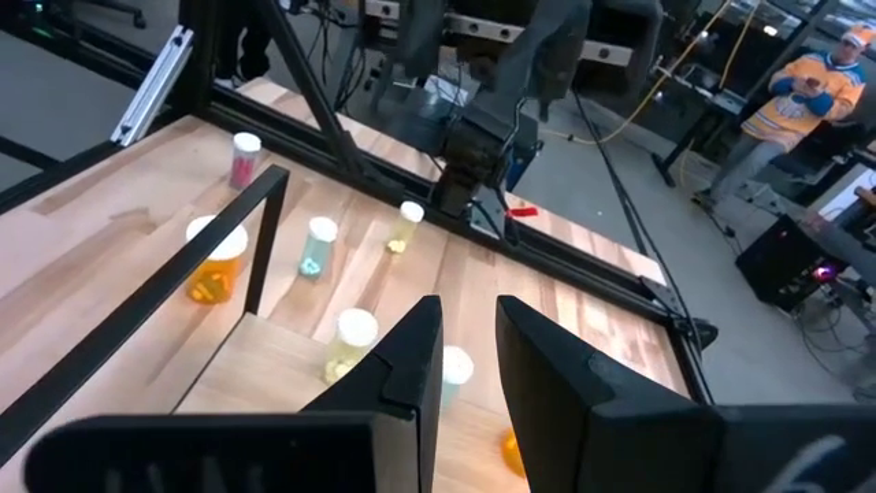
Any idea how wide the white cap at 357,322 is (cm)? approximately 2.6 cm
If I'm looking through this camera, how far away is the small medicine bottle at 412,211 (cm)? approximately 50.3 cm
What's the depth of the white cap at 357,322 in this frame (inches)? approximately 11.6 in
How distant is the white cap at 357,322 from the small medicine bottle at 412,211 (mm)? approximately 228 mm
